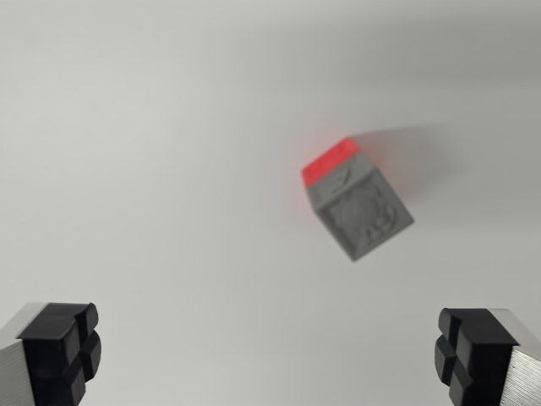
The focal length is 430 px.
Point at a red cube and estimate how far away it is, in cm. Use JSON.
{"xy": [330, 163], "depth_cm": 36.6}
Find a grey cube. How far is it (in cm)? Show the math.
Pixel: (362, 207)
Endpoints: (321, 221), (383, 177)
Size in the image = √((383 - 321)² + (221 - 177)²) = 76 px
True size ≈ 5.4 cm
Distance = focal length · true size / size in the image = 430 · 5.4 / 76 = 30.6 cm
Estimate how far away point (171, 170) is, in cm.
40.3
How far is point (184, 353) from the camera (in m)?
0.47
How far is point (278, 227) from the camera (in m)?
0.42
